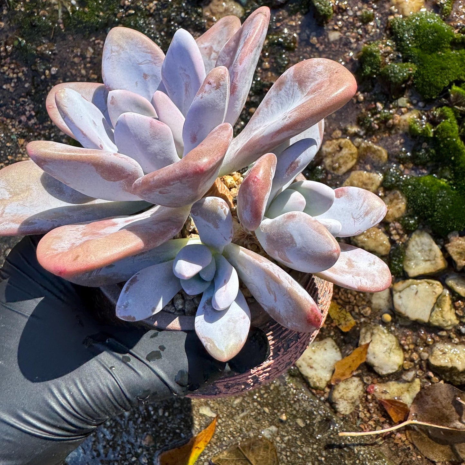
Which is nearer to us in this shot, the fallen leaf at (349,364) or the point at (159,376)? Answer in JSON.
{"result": "point at (159,376)"}
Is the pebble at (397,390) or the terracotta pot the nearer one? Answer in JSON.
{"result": "terracotta pot"}
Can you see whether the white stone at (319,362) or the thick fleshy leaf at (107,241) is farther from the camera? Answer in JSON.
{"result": "white stone"}
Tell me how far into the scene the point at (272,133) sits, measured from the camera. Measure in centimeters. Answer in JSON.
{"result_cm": 25.9}
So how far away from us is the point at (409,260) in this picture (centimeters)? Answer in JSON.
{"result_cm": 39.1}
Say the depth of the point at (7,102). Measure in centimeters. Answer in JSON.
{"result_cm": 40.0}
